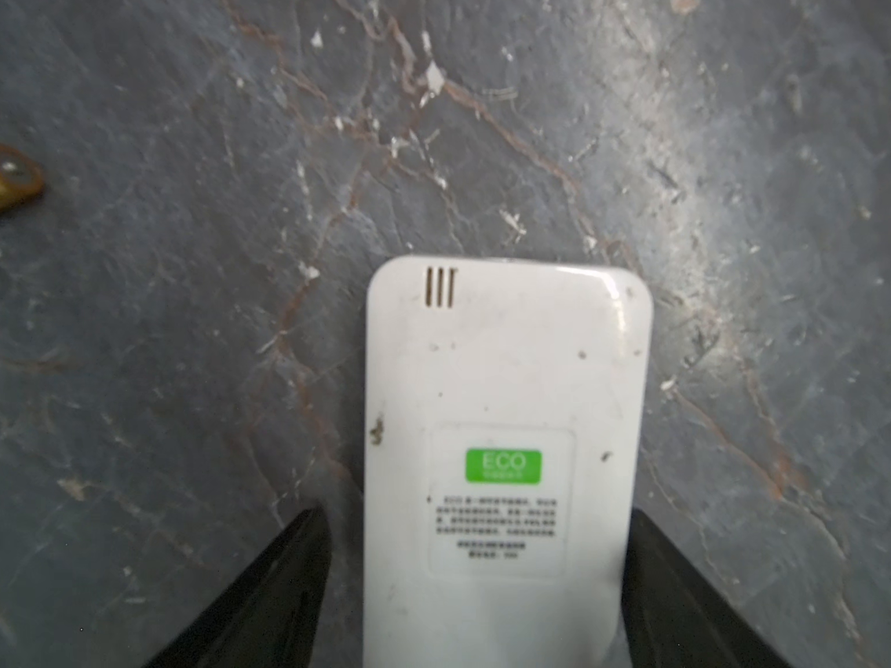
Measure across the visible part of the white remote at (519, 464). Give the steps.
True size ≈ 5.4 cm
Edges: (365, 463), (636, 466)
Size in the image = √((636 − 365)² + (466 − 463)²) = 271 px
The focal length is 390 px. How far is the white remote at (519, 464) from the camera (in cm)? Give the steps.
Depth = focal length × true size / size in the image = 390 × 5.4 / 271 = 7.8 cm
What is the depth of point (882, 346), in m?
0.092
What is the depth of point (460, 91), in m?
0.084
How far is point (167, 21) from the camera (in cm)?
8.2
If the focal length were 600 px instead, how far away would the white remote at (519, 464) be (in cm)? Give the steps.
Depth = focal length × true size / size in the image = 600 × 5.4 / 271 = 12.0 cm
